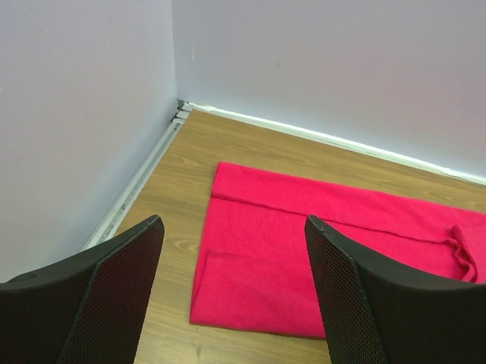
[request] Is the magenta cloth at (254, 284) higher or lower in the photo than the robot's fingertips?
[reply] The magenta cloth at (254, 284) is lower in the photo.
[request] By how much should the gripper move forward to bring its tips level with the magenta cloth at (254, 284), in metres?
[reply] 0.076 m or so.
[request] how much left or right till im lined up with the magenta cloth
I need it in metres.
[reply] It comes to 0.019 m right.
